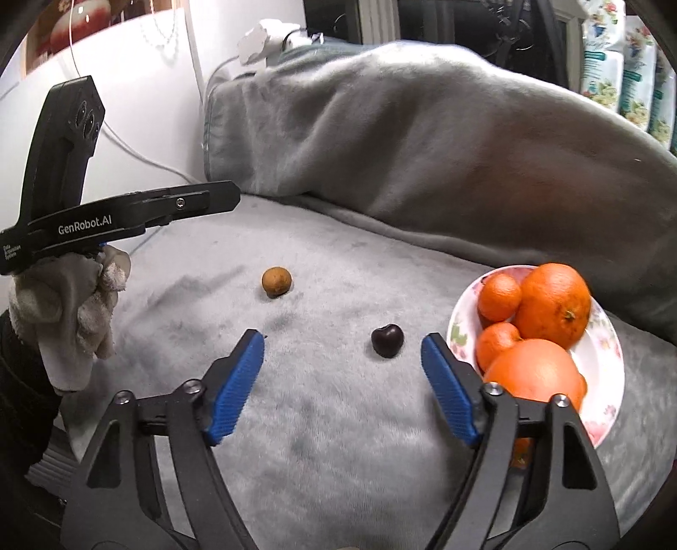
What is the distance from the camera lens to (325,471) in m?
0.131

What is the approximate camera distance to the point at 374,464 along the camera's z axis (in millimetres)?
132

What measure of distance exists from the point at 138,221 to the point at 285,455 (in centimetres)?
16.6

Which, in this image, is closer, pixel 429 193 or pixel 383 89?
pixel 383 89

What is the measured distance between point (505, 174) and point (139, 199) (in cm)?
25.9

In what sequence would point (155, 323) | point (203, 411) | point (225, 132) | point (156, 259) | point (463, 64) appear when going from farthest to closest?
point (225, 132) > point (156, 259) > point (155, 323) > point (463, 64) > point (203, 411)

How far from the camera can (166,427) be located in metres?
0.054

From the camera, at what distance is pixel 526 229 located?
206 millimetres

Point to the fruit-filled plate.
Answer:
[609,368]

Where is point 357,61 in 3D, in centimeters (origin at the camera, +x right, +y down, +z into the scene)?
(1.7, -20.5, 20.0)

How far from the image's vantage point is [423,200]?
0.255 metres

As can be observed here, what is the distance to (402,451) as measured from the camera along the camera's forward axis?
0.136 metres

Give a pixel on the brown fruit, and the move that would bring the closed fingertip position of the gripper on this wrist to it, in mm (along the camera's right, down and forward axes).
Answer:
[276, 281], offset (-60, -24, 107)

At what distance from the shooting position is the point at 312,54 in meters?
0.212

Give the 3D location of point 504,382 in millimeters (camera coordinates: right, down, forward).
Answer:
(81, 57, 101)

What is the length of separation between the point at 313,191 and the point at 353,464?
315 mm

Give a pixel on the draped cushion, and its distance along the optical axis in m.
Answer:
(423, 140), 0.216 m

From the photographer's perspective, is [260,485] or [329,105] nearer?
[260,485]

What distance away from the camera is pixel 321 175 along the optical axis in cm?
30.3

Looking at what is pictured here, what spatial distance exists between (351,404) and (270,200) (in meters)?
0.315
